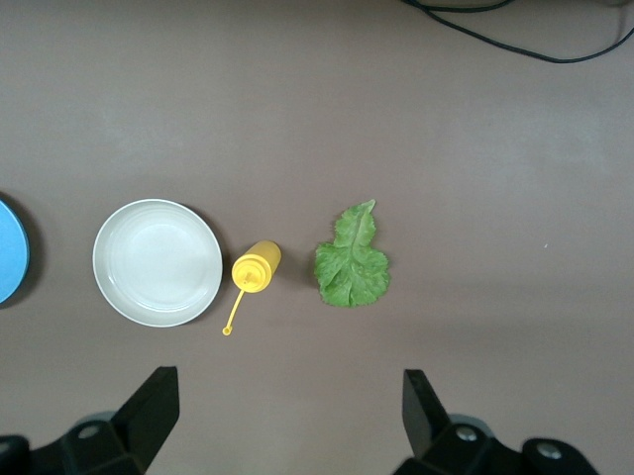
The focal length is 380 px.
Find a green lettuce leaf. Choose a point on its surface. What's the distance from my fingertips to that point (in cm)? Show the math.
Where the fingertips would meet: at (294, 378), depth ~ 16.4 cm
Green lettuce leaf: at (351, 269), depth ~ 58.5 cm
Ahead = object depth - fingertip depth = 58.5 - 16.4 = 42.1 cm
Right of the fingertips ~ 5.9 cm
Down from the fingertips ~ -1.3 cm
Distance = sqrt(ahead**2 + right**2 + down**2) = sqrt(42.1**2 + 5.9**2 + (-1.3)**2) = 42.5 cm
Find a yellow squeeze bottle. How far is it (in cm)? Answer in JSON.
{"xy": [254, 269], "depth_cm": 44.9}
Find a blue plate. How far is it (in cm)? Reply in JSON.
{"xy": [14, 242], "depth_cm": 58.4}
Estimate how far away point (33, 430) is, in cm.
64.5
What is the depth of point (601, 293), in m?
0.603
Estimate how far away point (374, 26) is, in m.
0.552
